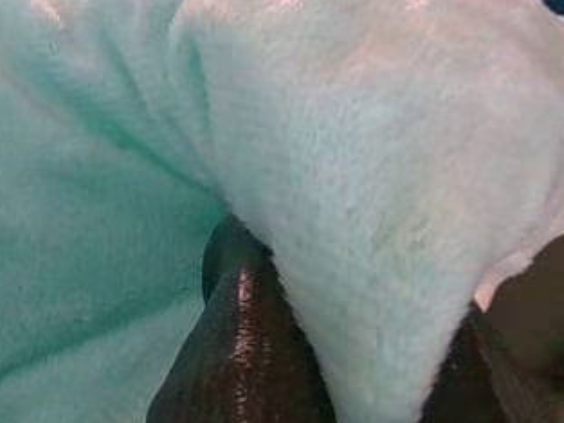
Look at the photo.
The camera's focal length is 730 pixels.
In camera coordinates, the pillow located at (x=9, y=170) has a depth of 10.8 centimeters.
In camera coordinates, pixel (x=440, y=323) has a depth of 6.3 centimeters.
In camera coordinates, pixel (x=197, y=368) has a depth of 6.5 centimeters.
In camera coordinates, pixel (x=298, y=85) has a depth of 7.4 centimeters.
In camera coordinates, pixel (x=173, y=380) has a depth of 6.6 centimeters.
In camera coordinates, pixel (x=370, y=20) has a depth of 8.3 centimeters.
